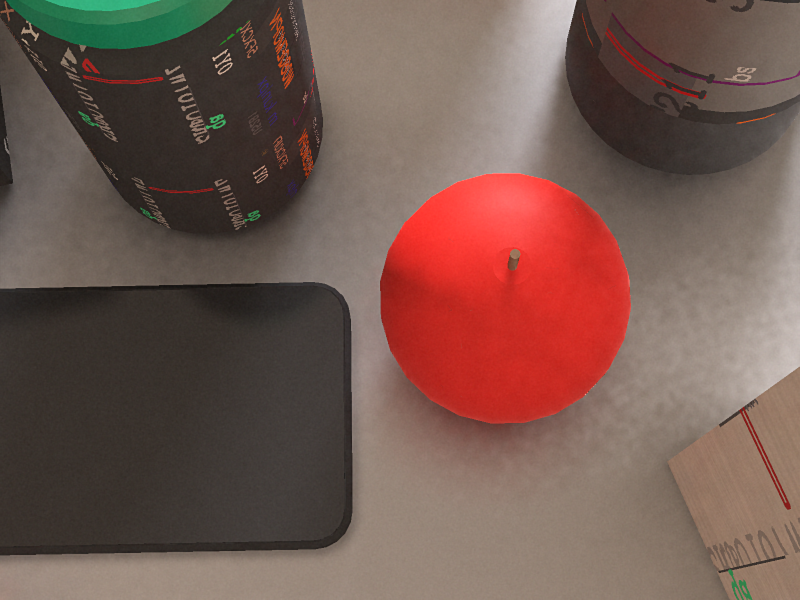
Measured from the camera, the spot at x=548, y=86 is 0.400 m away.
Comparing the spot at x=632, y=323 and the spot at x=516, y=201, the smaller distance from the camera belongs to the spot at x=516, y=201.
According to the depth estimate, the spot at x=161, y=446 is 0.364 m from the camera.
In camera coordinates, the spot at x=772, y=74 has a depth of 0.323 m.
